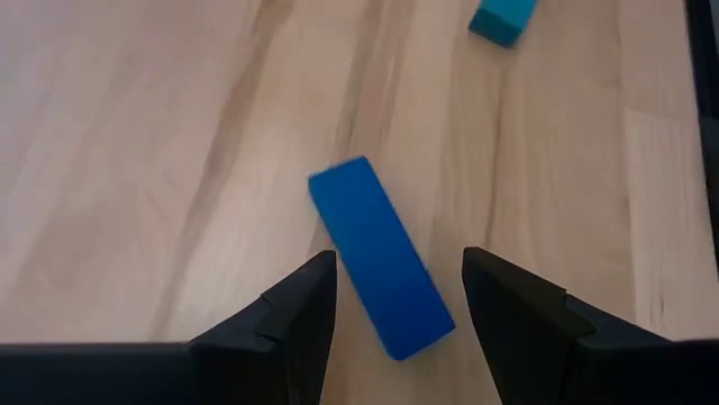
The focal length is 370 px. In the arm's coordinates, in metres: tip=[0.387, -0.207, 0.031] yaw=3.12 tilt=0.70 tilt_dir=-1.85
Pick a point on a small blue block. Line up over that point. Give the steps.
Small blue block: at (393, 282)
Going straight down, the gripper lands at: (381, 277)
Error right in the image: about 0.004 m
Error up in the image: about -0.002 m
Image right, in the arm's axes = (cos(yaw), sin(yaw)) = (cos(3.12), sin(3.12)) = (-1.000, 0.022)
Image up, in the arm's axes = (-sin(yaw), cos(yaw)) = (-0.022, -1.000)
Move = error right * image right + error up * image up = 0.004 * (-1.000, 0.022) + (-0.002) * (-0.022, -1.000) = (-0.004, 0.002) m
New position = tip + move = (0.387, -0.207) + (-0.004, 0.002) = (0.383, -0.205) m
Length of the move = sqrt((-0.004)^2 + 0.002^2) = 0.004 m
Lined up already (within 0.02 m)? 0.004 < 0.02, so yes
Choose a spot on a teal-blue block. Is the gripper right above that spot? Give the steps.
Teal-blue block: at (502, 16)
Going straight down, the gripper lands at: (381, 277)
Error right in the image: about 0.058 m
Error up in the image: about 0.121 m
Image right, in the arm's axes = (cos(yaw), sin(yaw)) = (cos(3.12), sin(3.12)) = (-1.000, 0.022)
Image up, in the arm's axes = (-sin(yaw), cos(yaw)) = (-0.022, -1.000)
Move = error right * image right + error up * image up = 0.058 * (-1.000, 0.022) + 0.121 * (-0.022, -1.000) = (-0.061, -0.120) m
New position = tip + move = (0.387, -0.207) + (-0.061, -0.120) = (0.326, -0.327) m
Length of the move = sqrt((-0.061)^2 + (-0.120)^2) = 0.135 m
Lined up (within 0.02 m)? 0.135 >= 0.02, so no
